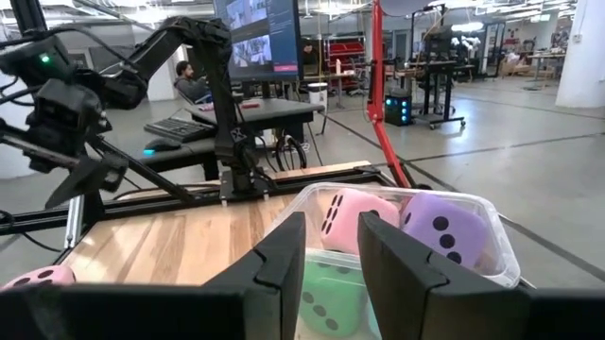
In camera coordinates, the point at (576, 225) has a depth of 2085 mm.
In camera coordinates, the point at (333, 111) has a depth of 5742 mm.
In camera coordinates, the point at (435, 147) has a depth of 3763 mm.
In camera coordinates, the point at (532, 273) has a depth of 1697 mm.
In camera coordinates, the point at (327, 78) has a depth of 5555 mm.
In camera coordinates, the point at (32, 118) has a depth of 366 mm.
